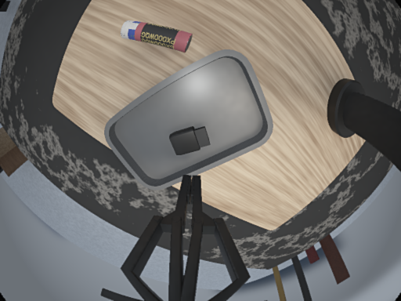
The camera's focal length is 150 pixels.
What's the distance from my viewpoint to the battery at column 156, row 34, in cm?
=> It's roughly 10.7 centimeters from the lens.
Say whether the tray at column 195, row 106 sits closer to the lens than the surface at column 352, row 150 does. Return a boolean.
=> true
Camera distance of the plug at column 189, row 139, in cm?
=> Looks like 16.4 centimeters.
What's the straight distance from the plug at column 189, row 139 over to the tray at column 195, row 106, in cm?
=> roughly 3.7 centimeters
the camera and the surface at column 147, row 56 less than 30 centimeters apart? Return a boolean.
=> true
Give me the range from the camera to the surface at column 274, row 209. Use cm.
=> The camera is 25.0 centimeters from the surface at column 274, row 209.
